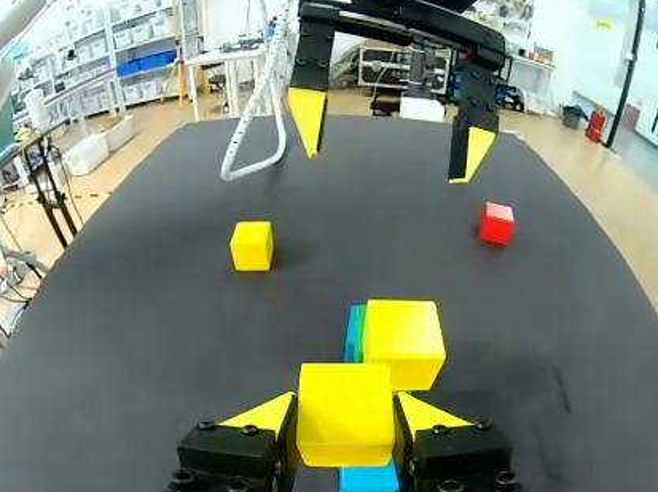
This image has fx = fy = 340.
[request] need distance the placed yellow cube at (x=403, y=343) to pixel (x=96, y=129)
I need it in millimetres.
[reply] Estimated: 3686 mm.
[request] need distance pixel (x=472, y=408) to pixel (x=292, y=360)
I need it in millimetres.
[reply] Estimated: 124 mm.
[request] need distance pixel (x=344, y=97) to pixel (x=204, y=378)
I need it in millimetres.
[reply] Estimated: 3664 mm.
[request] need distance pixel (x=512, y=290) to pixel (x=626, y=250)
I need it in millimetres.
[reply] Estimated: 2100 mm.
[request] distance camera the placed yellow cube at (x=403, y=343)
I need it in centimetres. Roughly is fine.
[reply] Its depth is about 12 cm.
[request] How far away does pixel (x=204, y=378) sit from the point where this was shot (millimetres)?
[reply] Maybe 204 mm.
